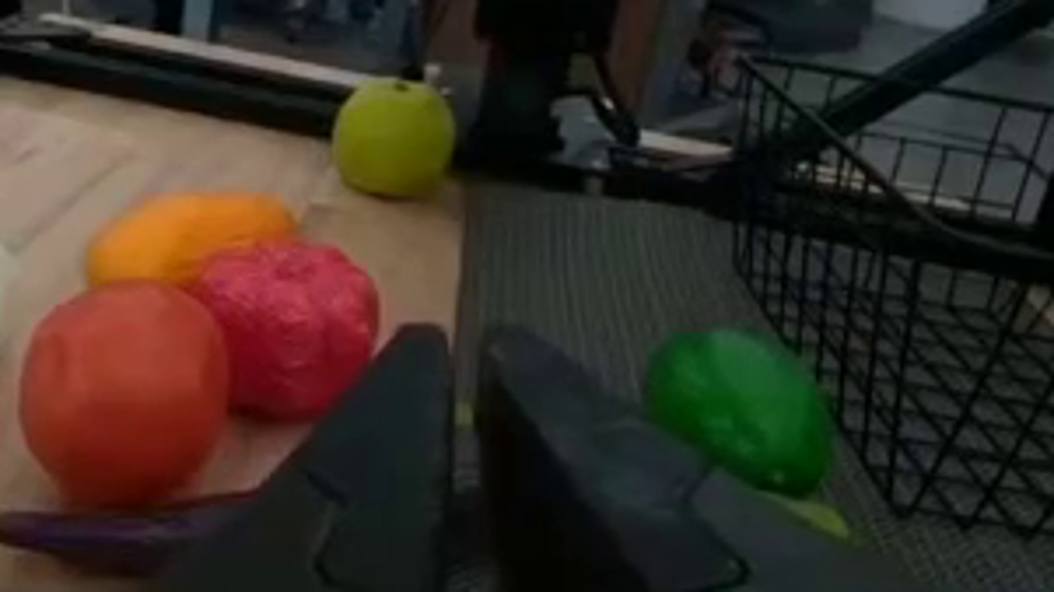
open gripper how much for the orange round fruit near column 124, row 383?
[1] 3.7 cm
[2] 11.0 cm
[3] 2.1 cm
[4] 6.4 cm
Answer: [4]
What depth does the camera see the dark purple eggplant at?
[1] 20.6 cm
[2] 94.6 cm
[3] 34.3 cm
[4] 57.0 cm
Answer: [3]
